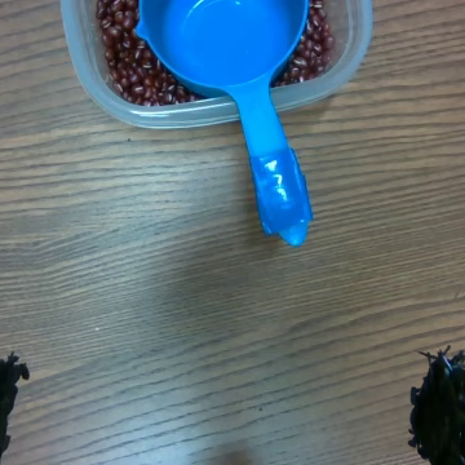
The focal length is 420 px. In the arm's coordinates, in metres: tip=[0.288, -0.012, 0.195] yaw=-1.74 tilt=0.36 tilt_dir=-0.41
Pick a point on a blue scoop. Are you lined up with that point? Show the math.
Blue scoop: at (222, 40)
Going straight down, the gripper lands at: (196, 258)
Error right in the picture ≈ 0.014 m
Error up in the picture ≈ 0.137 m
Picture right, in the arm's axes = (cos(yaw), sin(yaw)) = (cos(-1.74), sin(-1.74)) = (-0.168, -0.986)
Picture up, in the arm's axes = (-sin(yaw), cos(yaw)) = (0.986, -0.168)
Move = error right × picture right + error up × picture up = 0.014 × (-0.168, -0.986) + 0.137 × (0.986, -0.168) = (0.133, -0.037) m
Target = tip + move = (0.288, -0.012) + (0.133, -0.037) = (0.421, -0.049) m
Distance to move = √(0.133² + (-0.037)²) = 0.138 m
Lined up (within 0.02 m)? 0.138 ≥ 0.02, so no
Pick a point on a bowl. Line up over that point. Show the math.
Bowl: at (206, 111)
Going straight down, the gripper lands at: (196, 258)
Error right in the picture ≈ 0.002 m
Error up in the picture ≈ 0.088 m
Picture right, in the arm's axes = (cos(yaw), sin(yaw)) = (cos(-1.74), sin(-1.74)) = (-0.168, -0.986)
Picture up, in the arm's axes = (-sin(yaw), cos(yaw)) = (0.986, -0.168)
Move = error right × picture right + error up × picture up = 0.002 × (-0.168, -0.986) + 0.088 × (0.986, -0.168) = (0.086, -0.017) m
Target = tip + move = (0.288, -0.012) + (0.086, -0.017) = (0.374, -0.029) m
Distance to move = √(0.086² + (-0.017)²) = 0.088 m
Lined up before the move (within 0.02 m)? 0.088 ≥ 0.02, so no
